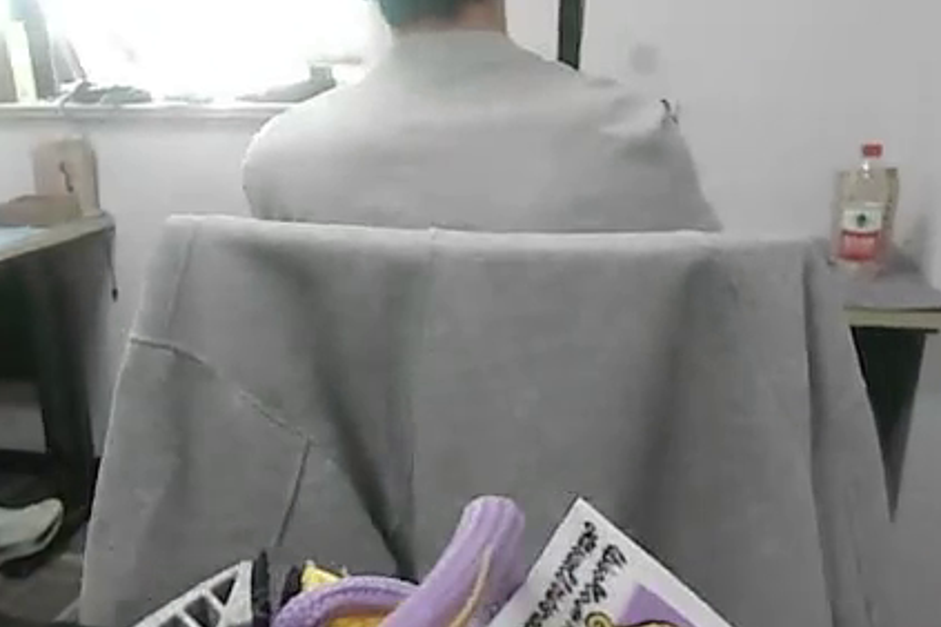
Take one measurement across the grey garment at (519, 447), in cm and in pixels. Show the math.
Real span: about 55.0 cm
Endpoints: (116, 393), (883, 496)
Span in the image = sqrt((883 - 116)^2 + (496 - 393)^2) = 774 px
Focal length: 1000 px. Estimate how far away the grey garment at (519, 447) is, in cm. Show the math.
Distance from the camera = focal length * real span / span in the image = 1000 * 55.0 / 774 = 71.1 cm
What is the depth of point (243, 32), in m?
2.325
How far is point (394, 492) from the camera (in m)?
0.732
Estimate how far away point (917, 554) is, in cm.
187.6
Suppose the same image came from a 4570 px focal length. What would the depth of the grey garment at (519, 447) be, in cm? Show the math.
Distance from the camera = focal length * real span / span in the image = 4570 * 55.0 / 774 = 324.7 cm
